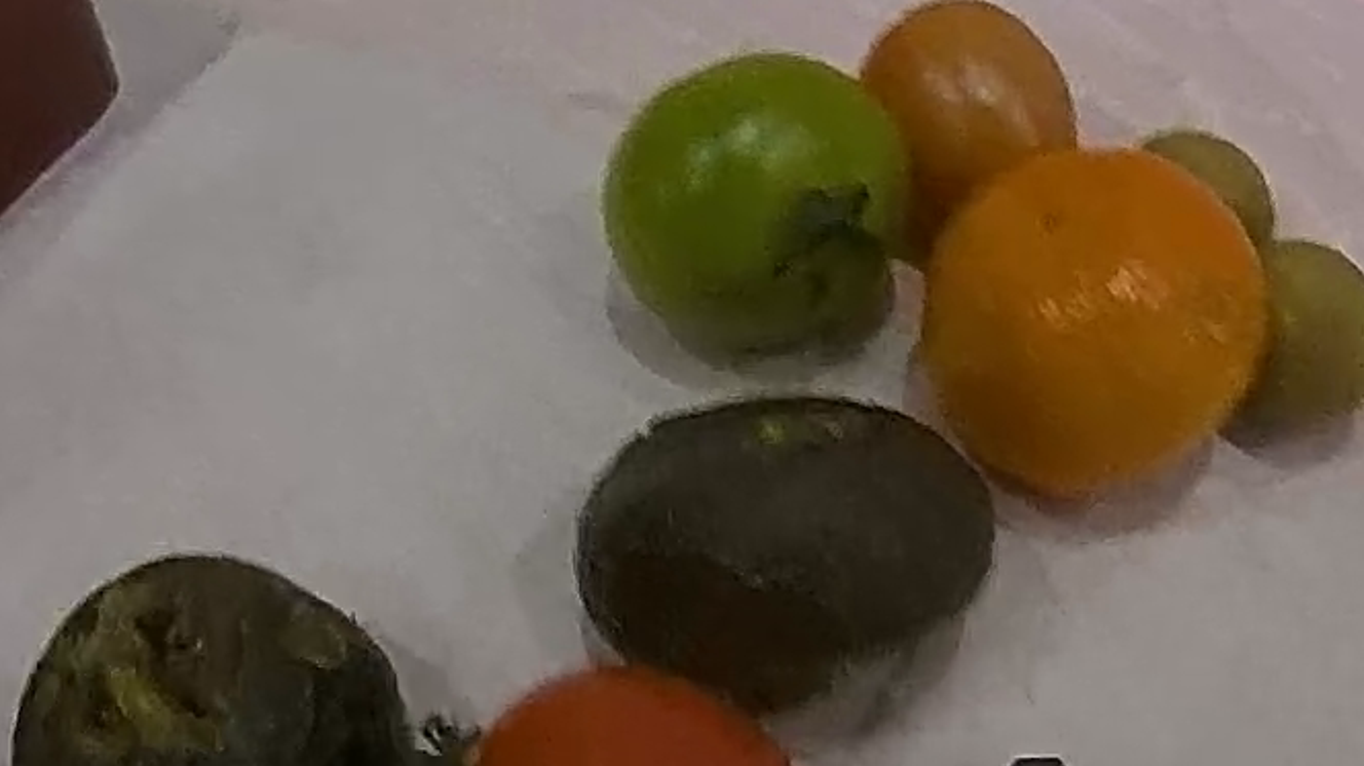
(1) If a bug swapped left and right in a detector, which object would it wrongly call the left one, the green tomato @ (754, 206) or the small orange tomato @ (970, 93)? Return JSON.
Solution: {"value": "the small orange tomato"}
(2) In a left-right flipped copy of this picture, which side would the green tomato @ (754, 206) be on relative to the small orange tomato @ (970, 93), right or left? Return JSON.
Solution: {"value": "right"}
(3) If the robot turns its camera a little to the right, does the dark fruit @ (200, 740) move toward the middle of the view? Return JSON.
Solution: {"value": "no"}
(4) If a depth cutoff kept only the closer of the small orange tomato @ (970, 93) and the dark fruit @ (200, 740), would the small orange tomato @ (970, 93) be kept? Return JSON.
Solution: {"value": "no"}
